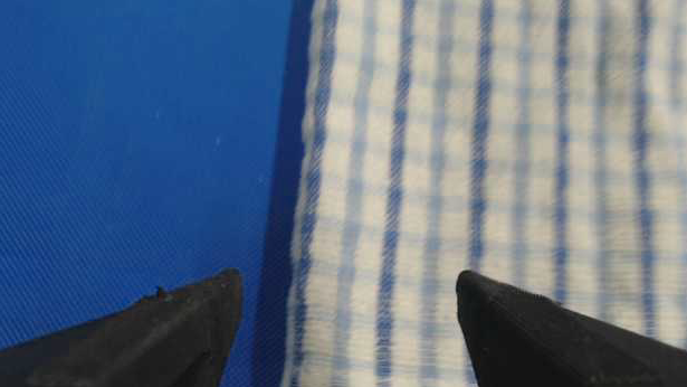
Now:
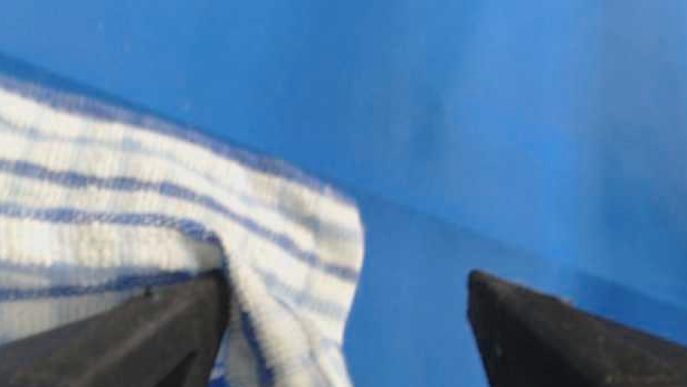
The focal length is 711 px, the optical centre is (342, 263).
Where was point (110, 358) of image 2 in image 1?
on the gripper
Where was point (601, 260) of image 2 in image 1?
out of view
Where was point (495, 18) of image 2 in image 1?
out of view
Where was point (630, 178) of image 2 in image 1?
out of view
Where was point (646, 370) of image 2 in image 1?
on the gripper
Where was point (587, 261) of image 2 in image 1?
out of view
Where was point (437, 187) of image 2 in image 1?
out of view
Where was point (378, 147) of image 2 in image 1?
out of view
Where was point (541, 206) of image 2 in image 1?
out of view
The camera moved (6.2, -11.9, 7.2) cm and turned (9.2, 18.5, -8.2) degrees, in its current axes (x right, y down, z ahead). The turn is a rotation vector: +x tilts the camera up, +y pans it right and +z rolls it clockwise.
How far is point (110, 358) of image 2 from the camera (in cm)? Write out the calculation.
Match in image 1: it moves with the camera, so can't triangulate
Depth ≈ 10.4 cm
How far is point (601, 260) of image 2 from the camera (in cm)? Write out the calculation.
Match in image 1: out of view, so can't triangulate
Depth ≈ 31.0 cm
